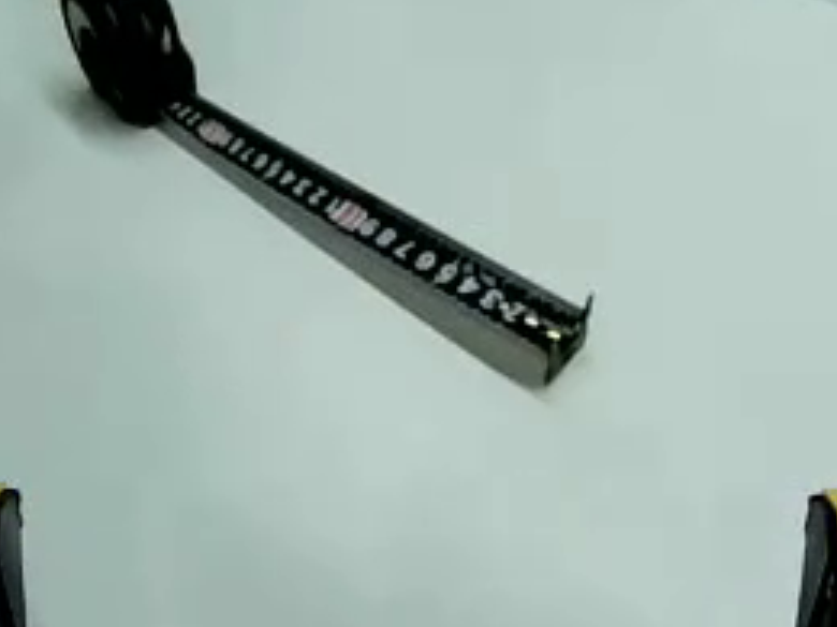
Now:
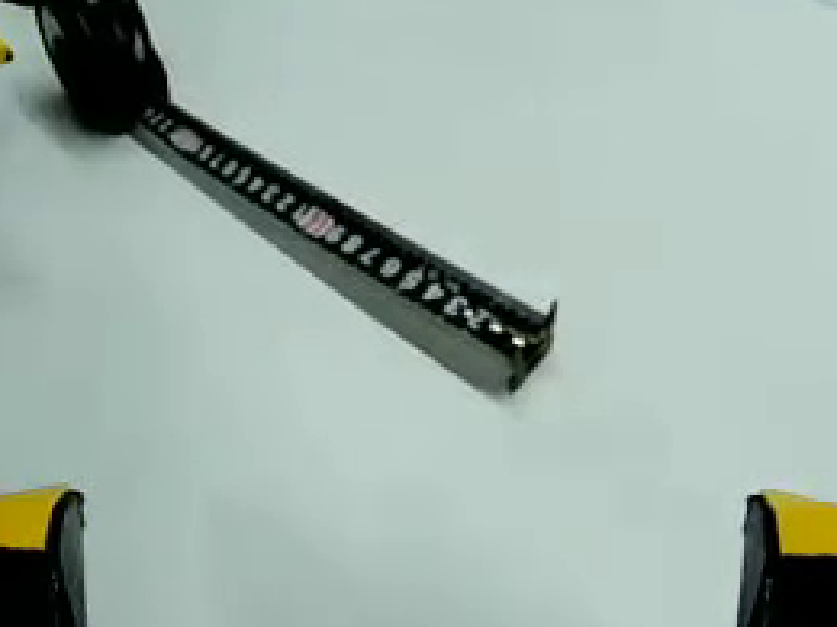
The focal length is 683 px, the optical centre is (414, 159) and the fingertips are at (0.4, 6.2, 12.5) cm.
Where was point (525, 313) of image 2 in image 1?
[561, 307]
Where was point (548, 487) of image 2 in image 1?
[584, 481]
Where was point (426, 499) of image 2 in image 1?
[462, 493]
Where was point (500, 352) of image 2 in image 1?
[536, 345]
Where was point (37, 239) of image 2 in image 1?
[57, 230]
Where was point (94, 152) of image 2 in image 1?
[120, 144]
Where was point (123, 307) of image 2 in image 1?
[151, 298]
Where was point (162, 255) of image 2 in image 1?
[186, 247]
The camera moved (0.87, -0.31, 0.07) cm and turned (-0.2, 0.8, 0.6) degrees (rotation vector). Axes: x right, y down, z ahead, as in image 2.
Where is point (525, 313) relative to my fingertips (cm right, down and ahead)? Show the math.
In image 1: (561, 307)
Lens distortion: too large to triangulate
Estimated depth ≈ 21.9 cm
Right of the camera ≈ 3.6 cm
Down from the camera ≈ 5.1 cm
From the fingertips = (right, down, depth) - fingertips = (3.6, 5.1, 21.9) - (0.4, 6.2, 12.5) = (3.2, -1.1, 9.4) cm
Would closing now pinch that exact spot? no
